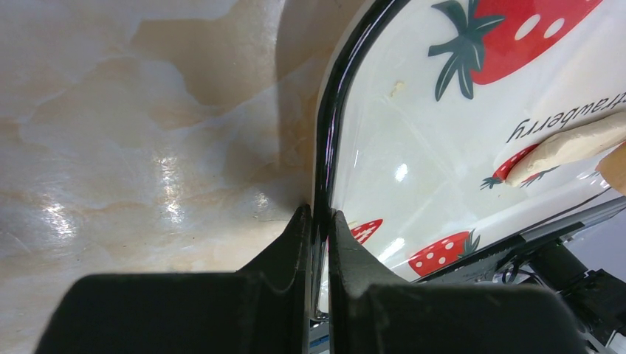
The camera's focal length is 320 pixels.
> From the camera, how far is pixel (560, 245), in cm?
51.8 cm.
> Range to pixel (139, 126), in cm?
8.4 cm.
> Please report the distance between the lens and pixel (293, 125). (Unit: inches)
4.2 in.
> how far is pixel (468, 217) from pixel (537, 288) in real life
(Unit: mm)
250 mm.
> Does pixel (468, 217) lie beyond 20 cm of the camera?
Yes.
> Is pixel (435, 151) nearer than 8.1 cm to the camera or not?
No.
